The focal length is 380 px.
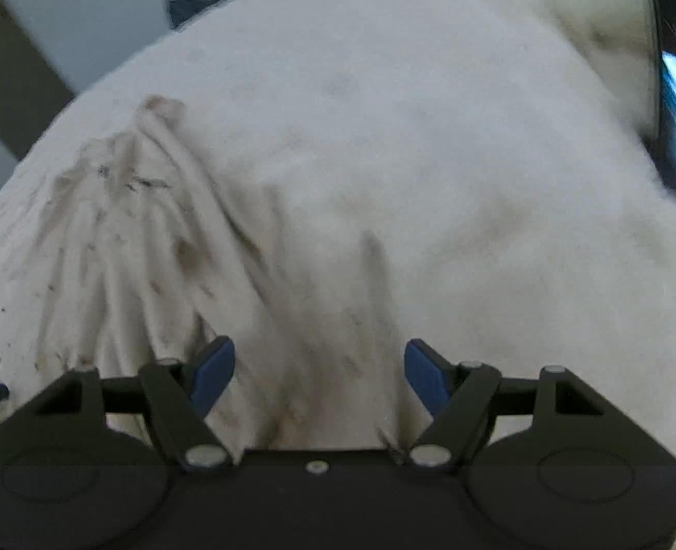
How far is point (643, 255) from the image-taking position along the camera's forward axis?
16.9 cm

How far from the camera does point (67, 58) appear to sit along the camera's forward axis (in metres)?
1.810

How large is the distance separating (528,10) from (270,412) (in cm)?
47.8

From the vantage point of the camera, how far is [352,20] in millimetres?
472

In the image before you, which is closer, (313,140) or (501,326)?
(501,326)

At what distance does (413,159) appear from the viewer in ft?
0.891

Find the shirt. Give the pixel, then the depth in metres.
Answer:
(120, 253), 0.325 metres

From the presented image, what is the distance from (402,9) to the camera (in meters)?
0.435

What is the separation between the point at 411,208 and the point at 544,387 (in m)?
0.186

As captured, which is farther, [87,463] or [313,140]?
[313,140]

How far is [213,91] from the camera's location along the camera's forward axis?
499mm

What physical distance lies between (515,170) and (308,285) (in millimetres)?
158

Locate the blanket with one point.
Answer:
(387, 98)

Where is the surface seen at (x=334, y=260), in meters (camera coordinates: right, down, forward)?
(-0.002, -0.009, 0.253)

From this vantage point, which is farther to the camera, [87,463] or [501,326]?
[501,326]

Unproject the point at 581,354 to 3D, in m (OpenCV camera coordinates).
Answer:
(0.123, 0.041, 0.163)

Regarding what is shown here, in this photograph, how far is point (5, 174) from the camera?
1.483 m

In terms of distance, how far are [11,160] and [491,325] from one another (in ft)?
8.030

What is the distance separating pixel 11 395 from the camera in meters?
0.289
